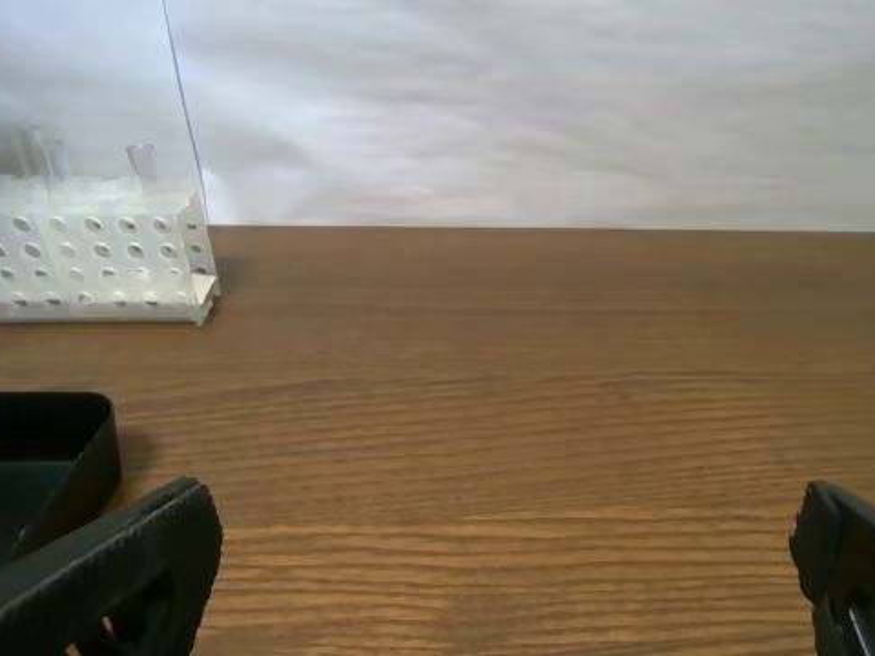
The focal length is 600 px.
Question: how far do I still have to push forward to be even with the rack at (72, 265)
A. 0.53 metres
B. 1.85 metres
C. 0.99 metres
D. 0.28 metres
Answer: D

Question: Which way is the rack at (72, 265), left or right of the gripper jaws?
A. right
B. left
Answer: B

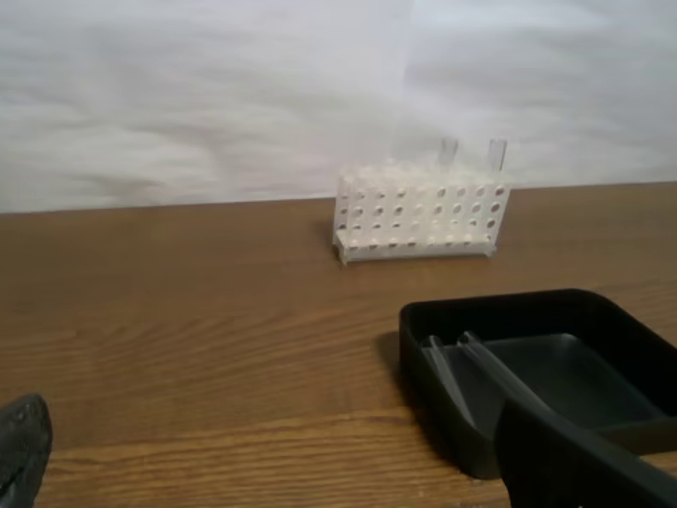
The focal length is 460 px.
Question: how far do I still have to push forward to be even with the tray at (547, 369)
A. 0.22 metres
B. 0.47 metres
Answer: A

Question: Which way is the rack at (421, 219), left or right of the gripper jaws?
A. left
B. right
Answer: B

